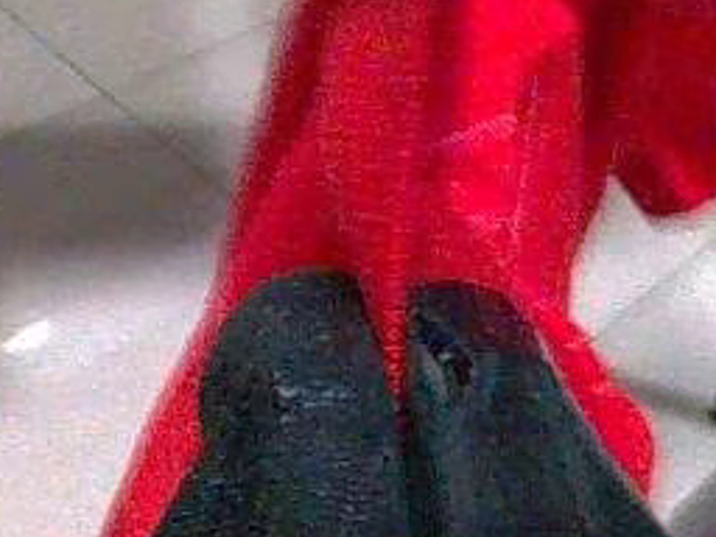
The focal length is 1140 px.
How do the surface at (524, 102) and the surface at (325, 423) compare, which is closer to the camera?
the surface at (325, 423)
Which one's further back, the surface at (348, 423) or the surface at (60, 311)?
the surface at (60, 311)
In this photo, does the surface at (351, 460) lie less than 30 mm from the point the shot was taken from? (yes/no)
no
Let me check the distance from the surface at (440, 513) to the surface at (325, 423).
about 8 mm
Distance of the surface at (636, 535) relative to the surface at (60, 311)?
about 953 mm
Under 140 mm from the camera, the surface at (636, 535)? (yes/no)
yes
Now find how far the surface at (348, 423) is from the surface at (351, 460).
about 3 mm
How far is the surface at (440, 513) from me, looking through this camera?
about 65 mm
